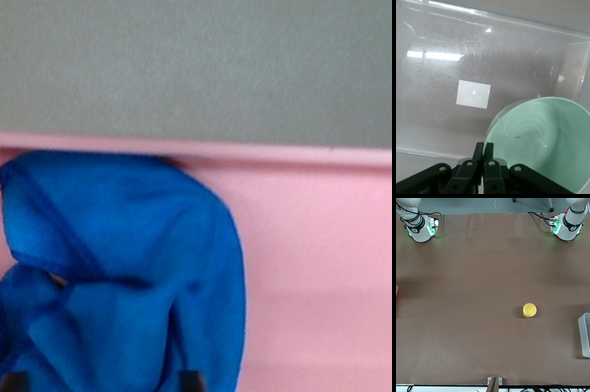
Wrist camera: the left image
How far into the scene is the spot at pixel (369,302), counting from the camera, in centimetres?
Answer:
27.5 cm
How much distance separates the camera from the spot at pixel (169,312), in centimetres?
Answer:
23.0 cm
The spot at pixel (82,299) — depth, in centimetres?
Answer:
23.2 cm
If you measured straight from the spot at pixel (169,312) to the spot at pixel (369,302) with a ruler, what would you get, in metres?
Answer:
0.109 m
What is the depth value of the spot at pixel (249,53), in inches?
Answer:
9.9 in
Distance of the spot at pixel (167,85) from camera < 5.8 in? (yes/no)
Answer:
no
